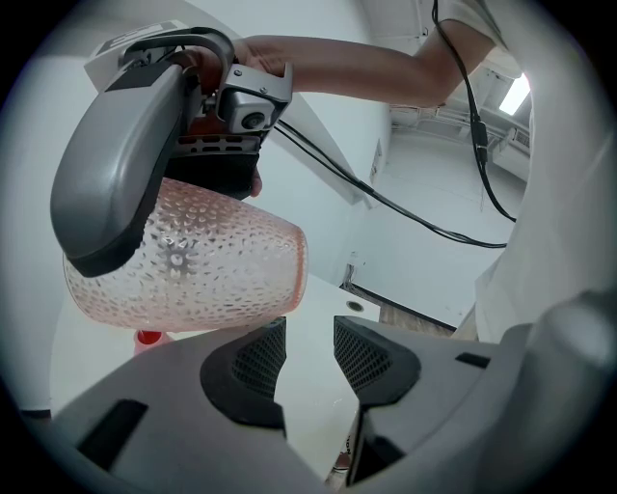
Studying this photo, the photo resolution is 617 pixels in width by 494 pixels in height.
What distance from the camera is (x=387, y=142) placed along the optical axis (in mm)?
1896

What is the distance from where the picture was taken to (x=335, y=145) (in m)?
0.77

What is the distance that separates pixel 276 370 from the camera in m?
0.06

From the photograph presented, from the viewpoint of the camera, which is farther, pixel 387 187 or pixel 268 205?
pixel 387 187

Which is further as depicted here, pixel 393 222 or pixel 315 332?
pixel 393 222

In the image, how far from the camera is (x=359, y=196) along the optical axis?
1809mm

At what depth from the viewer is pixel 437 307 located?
1764 mm

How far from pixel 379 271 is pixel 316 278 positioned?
1.91 metres

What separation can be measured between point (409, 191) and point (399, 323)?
2.02m

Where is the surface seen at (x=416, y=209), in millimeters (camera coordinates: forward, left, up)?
(1947, -1664, 589)

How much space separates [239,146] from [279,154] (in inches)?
25.74

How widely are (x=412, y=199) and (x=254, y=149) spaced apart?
101.81 inches

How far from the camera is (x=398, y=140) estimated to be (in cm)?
202.4

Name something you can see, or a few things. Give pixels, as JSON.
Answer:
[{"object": "cup", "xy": [192, 266]}]

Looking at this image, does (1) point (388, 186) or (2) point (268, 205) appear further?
(1) point (388, 186)

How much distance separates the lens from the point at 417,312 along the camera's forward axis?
6.259 feet

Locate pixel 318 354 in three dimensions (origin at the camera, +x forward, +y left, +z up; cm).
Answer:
(26.0, -1.7, -22.1)

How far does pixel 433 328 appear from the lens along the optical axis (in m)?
1.67
